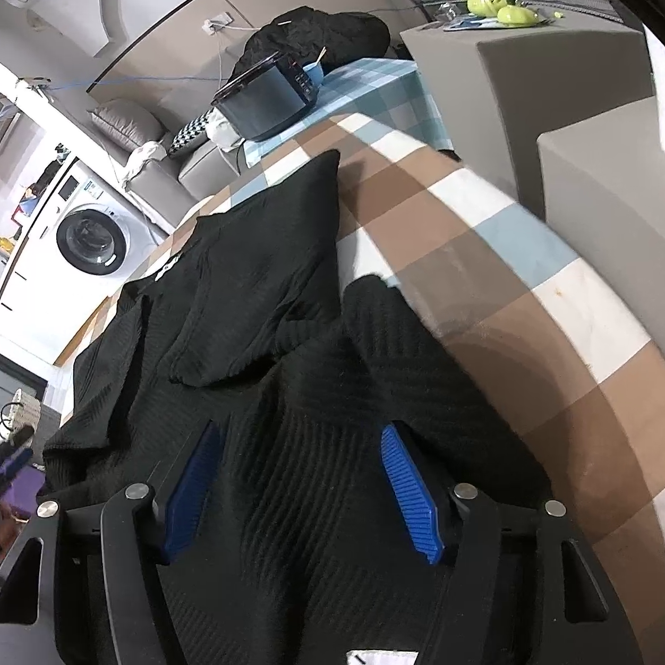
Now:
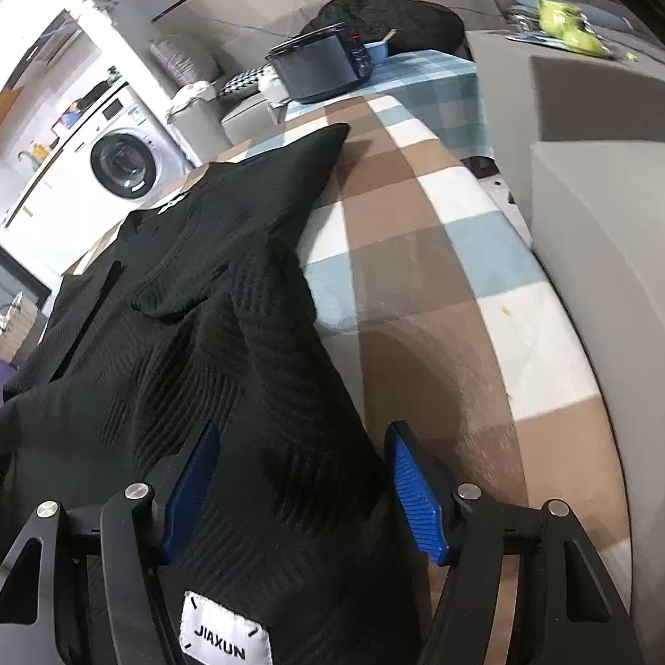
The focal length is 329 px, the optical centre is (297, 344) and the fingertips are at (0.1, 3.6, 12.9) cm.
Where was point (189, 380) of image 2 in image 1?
[289, 443]
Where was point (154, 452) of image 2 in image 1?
[267, 529]
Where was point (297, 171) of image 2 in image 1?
[307, 207]
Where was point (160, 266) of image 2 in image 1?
[186, 333]
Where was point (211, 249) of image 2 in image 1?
[243, 304]
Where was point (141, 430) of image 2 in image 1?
[243, 510]
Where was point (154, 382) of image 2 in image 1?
[246, 457]
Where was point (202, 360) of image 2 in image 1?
[307, 418]
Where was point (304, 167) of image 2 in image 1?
[314, 201]
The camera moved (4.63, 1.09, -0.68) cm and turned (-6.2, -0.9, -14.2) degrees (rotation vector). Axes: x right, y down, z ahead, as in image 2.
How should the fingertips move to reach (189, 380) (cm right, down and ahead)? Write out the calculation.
Match in image 1: (289, 443)
Lens distortion: small
With the camera's turn undone = (289, 443) rotated by (6.2, 0.9, 14.2) degrees = (275, 401)
Disparity in x = 275 − 189 = 86 px
Pixels from centre = 275 − 297 = -22 px
Depth = (focal length × move right − pixels from centre × move ahead) / disparity = (329 × 4.63 − (-22) × (-0.68)) / 86 = (1523.27 − 14.96) / 86 = 1508.31 / 86 = 17.5 cm
Right of the camera ≈ -6.0 cm
Down from the camera ≈ 2.0 cm
From the fingertips = (right, down, depth) − fingertips = (-6.0, 2.0, 17.5) − (0.1, 3.6, 12.9) = (-6.1, -1.6, 4.6) cm
Between the fingers? no
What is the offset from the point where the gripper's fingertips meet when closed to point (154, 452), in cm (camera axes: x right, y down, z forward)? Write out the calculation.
Match in image 1: (267, 529)
Lens distortion: too large to triangulate
Depth by eye ≈ 16.1 cm
Right of the camera ≈ -7.9 cm
Down from the camera ≈ 5.9 cm
From the fingertips = (right, down, depth) − fingertips = (-7.9, 5.9, 16.1) − (0.1, 3.6, 12.9) = (-8.0, 2.3, 3.2) cm
Between the fingers? no
